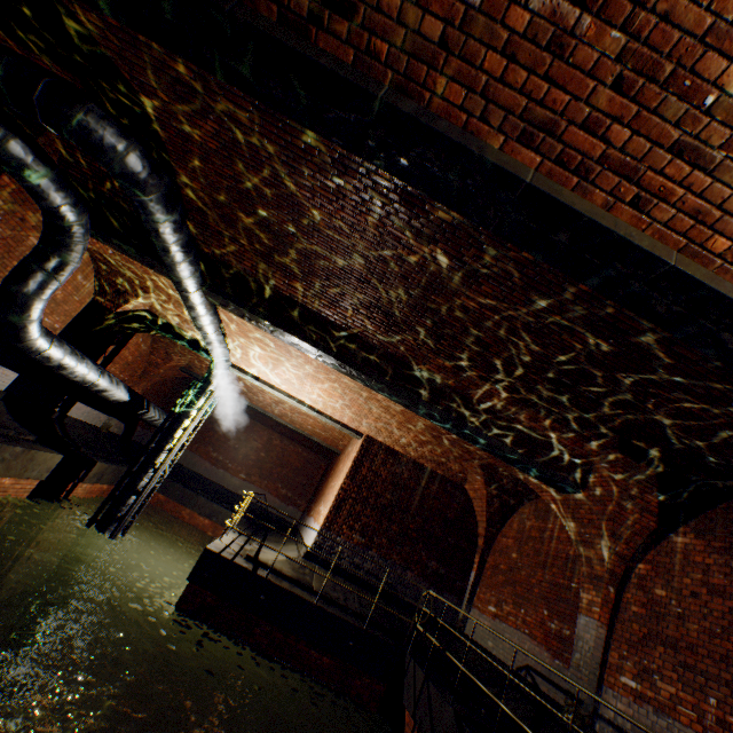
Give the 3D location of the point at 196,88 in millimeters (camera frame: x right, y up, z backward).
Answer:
(-1687, 2754, -3635)

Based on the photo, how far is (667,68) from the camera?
84.0 inches

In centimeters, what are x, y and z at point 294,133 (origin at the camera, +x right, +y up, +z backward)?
(-69, 224, -352)

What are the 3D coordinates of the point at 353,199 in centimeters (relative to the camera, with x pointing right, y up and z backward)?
(-15, 184, -405)

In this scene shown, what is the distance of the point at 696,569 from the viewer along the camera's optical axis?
19.2ft

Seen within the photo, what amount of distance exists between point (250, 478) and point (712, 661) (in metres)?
18.7

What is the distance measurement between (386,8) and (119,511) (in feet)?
38.1

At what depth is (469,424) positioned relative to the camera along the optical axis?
743cm

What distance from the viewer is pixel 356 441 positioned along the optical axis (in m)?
13.0

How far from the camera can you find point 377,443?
11891 mm

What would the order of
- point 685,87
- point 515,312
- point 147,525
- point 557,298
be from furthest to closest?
1. point 147,525
2. point 515,312
3. point 557,298
4. point 685,87

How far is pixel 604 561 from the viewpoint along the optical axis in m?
7.04

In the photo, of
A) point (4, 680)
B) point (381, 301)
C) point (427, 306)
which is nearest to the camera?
point (427, 306)

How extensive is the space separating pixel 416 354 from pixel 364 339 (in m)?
0.99

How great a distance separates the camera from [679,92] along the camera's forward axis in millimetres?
2186

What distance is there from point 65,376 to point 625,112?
1012 centimetres

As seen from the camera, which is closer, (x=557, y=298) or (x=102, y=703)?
(x=557, y=298)

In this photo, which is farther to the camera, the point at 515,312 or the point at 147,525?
the point at 147,525

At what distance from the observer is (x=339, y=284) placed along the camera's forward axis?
5852 mm

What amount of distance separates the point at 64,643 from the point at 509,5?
17.5 meters

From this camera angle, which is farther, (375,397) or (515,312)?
(375,397)

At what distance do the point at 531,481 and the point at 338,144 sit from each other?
27.5ft

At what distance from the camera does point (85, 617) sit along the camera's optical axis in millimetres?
13125
